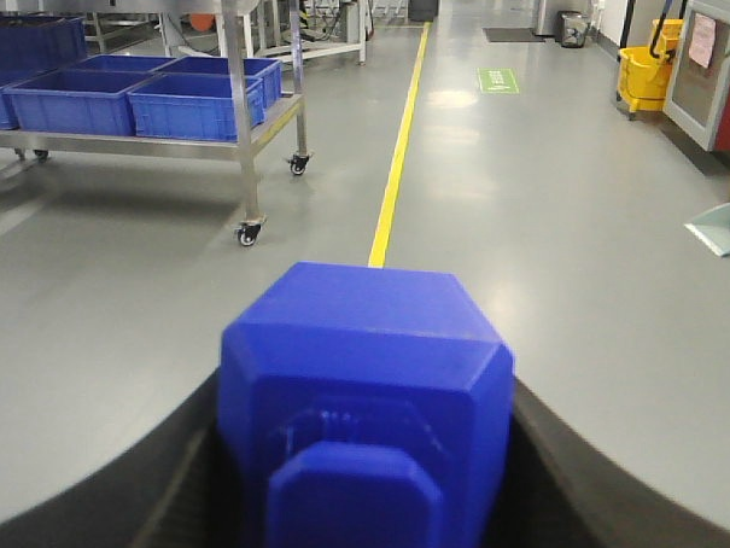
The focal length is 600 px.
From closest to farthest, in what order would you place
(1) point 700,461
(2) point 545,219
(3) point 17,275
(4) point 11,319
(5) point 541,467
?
(5) point 541,467, (1) point 700,461, (4) point 11,319, (3) point 17,275, (2) point 545,219

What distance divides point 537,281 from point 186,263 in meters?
1.235

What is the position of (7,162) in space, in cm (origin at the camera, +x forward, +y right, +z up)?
(305.1, -180.1, 56.5)

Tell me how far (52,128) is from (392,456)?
2537mm

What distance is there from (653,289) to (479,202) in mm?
836

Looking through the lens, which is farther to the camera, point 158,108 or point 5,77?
point 5,77

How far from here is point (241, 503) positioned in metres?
0.091

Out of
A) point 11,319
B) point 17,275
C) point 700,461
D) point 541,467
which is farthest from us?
point 17,275

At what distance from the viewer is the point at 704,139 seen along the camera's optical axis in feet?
9.268

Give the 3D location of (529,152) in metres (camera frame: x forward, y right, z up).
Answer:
(3.128, 0.858, 0.635)

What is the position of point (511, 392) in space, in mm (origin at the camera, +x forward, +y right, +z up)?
(97, 23, -19)

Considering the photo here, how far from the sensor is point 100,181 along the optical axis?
2.834 m

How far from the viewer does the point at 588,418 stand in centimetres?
150.3

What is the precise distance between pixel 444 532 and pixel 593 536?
23 millimetres

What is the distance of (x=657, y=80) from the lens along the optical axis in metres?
3.360

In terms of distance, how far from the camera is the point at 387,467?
76mm

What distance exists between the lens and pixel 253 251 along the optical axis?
2239 millimetres

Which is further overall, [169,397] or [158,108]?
[158,108]

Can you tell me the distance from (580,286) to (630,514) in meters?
2.068

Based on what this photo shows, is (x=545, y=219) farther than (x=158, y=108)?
Yes

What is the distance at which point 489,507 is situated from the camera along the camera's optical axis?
0.308 feet

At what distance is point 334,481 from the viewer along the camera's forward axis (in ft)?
0.250

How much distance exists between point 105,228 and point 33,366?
85.7 cm
